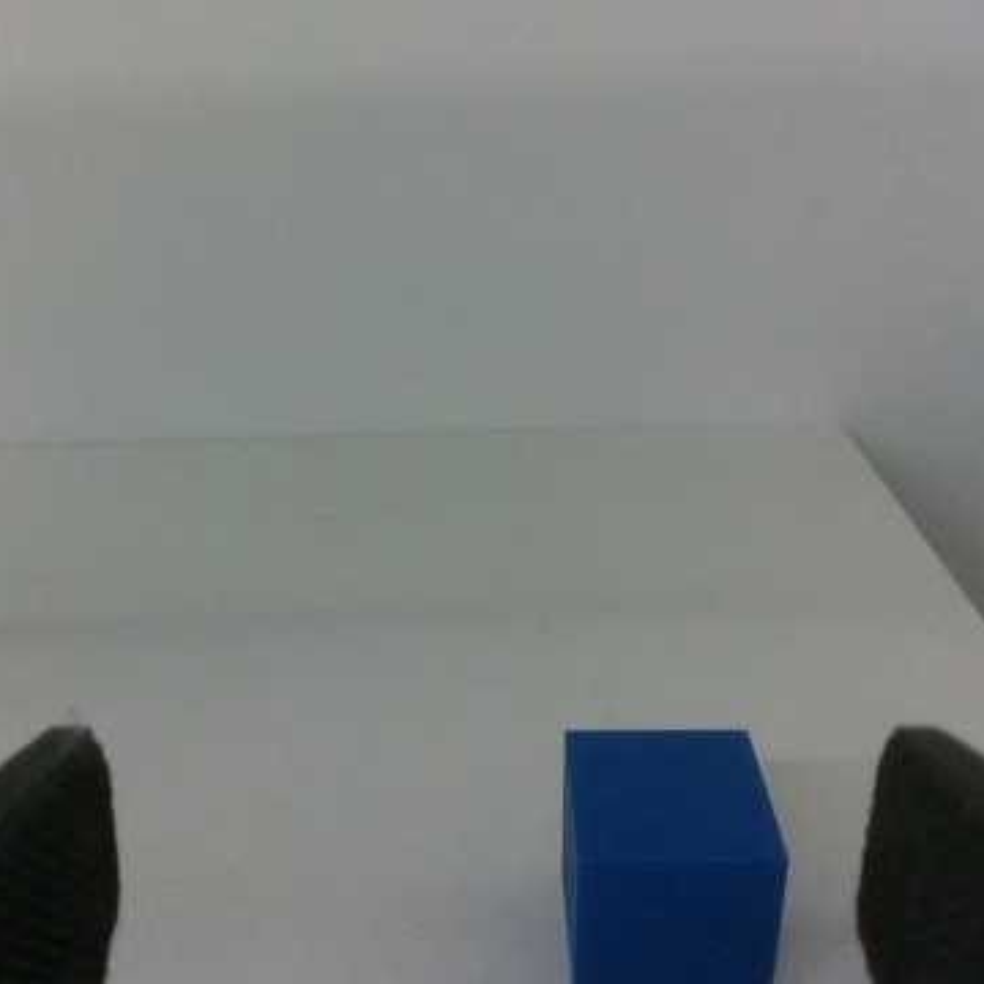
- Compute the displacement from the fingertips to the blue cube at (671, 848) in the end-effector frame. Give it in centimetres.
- Go 5.4 cm right, 11.0 cm down and 15.0 cm forward.
